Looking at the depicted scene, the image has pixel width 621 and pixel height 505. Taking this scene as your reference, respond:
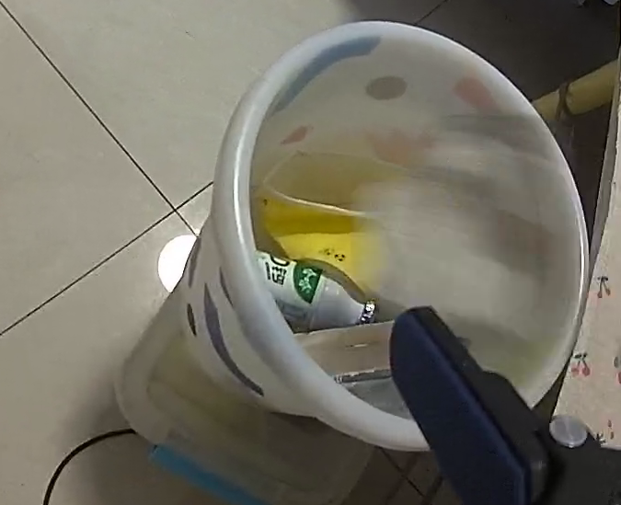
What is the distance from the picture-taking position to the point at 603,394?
229 mm

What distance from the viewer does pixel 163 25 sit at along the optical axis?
22.38 inches

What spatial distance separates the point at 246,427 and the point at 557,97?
42.1 cm

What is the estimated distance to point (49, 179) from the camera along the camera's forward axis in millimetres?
477

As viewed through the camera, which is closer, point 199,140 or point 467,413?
point 467,413

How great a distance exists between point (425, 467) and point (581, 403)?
0.338m

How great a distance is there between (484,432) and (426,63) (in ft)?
0.732

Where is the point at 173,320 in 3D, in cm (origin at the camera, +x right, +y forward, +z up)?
(-8.6, 35.5, -4.5)

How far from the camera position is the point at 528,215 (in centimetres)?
29.0

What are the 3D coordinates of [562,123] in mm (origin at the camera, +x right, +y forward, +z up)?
(259, 520, 113)

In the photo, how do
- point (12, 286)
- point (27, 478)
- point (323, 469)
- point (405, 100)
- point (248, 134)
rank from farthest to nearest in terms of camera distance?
point (12, 286) → point (27, 478) → point (323, 469) → point (405, 100) → point (248, 134)

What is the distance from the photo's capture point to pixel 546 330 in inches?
9.98

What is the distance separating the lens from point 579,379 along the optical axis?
227 millimetres

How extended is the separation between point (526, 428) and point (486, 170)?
242mm

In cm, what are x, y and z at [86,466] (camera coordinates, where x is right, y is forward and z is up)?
(-17.2, 42.1, -18.4)

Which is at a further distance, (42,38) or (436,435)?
(42,38)

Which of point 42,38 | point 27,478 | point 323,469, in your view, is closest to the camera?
point 323,469

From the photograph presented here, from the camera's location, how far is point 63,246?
464 mm

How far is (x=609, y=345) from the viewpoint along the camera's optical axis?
9.37 inches

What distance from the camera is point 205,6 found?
23.41 inches

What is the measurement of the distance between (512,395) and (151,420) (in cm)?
29.1

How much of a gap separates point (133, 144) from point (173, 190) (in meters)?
0.060

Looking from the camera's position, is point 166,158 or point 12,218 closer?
point 12,218
